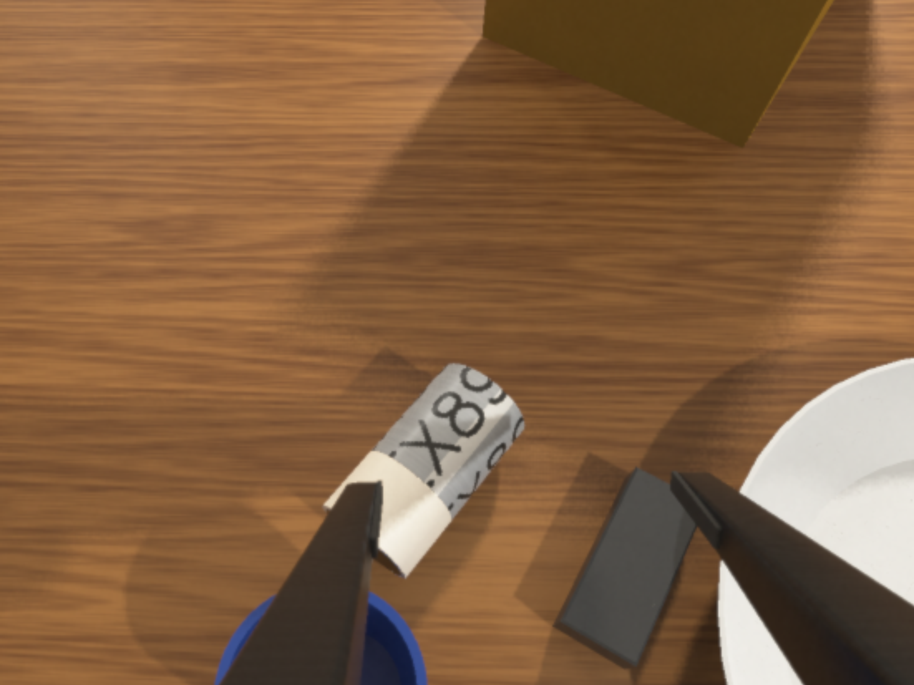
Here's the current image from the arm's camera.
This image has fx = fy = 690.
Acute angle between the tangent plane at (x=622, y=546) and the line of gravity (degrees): 90 deg
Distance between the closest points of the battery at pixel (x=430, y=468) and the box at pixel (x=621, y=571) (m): 0.036 m
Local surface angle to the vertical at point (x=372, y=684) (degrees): 90 deg
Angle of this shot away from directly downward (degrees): 29 deg
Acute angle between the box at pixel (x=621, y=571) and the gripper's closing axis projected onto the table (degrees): 58 deg
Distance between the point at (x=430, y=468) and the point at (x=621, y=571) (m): 0.065 m
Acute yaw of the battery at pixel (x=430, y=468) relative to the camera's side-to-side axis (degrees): 53 deg
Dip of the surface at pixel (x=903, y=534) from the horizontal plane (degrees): 0 deg
